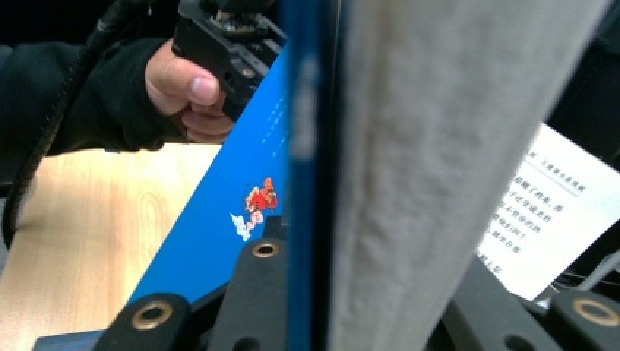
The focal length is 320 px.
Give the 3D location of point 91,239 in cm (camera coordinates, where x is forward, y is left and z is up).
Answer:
(35.1, 24.2, -7.1)

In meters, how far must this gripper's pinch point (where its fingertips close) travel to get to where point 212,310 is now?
0.059

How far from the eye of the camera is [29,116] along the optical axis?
25.9 centimetres

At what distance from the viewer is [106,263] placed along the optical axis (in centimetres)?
33.1

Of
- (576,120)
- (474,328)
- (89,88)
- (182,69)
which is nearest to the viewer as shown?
(474,328)

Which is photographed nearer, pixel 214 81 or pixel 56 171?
pixel 214 81

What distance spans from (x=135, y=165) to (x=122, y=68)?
0.915 feet

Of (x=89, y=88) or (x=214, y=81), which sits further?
(x=89, y=88)

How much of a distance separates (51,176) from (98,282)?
196 mm

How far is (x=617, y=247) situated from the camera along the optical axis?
1.548m

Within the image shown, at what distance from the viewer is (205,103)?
21.2 cm

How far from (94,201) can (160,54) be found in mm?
269

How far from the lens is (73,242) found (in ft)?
1.120

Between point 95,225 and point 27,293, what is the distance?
9.6 centimetres

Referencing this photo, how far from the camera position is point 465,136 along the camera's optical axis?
38mm

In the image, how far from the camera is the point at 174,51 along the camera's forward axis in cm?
20.9

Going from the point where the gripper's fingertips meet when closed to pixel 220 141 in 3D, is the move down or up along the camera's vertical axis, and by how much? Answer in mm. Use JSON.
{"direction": "up", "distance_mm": 35}

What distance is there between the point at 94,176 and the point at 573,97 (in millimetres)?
1999

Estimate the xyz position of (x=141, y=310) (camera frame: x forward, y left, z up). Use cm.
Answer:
(5.8, 3.1, -2.5)

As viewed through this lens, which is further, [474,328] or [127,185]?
[127,185]

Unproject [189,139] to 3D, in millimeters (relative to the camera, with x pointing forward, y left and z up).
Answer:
(269, 102, 30)

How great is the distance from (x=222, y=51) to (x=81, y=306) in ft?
0.876

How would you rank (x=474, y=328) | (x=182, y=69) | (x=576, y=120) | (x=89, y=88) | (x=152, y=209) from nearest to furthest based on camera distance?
(x=474, y=328), (x=182, y=69), (x=89, y=88), (x=152, y=209), (x=576, y=120)

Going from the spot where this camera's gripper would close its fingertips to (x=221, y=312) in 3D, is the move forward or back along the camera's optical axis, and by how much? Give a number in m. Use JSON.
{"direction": "back", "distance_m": 0.057}

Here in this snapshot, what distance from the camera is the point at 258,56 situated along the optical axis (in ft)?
0.713

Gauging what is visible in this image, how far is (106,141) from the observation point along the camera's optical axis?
269 millimetres

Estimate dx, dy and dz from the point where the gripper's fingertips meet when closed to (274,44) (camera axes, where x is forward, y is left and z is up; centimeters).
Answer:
(11.3, 3.4, 9.9)
